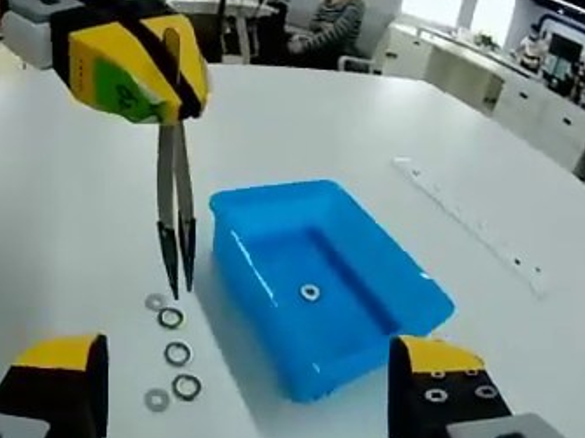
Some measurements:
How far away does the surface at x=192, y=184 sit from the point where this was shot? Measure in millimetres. About 373mm.
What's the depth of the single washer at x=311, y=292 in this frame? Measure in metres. About 0.289m.
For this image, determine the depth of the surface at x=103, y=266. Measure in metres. About 0.258m.
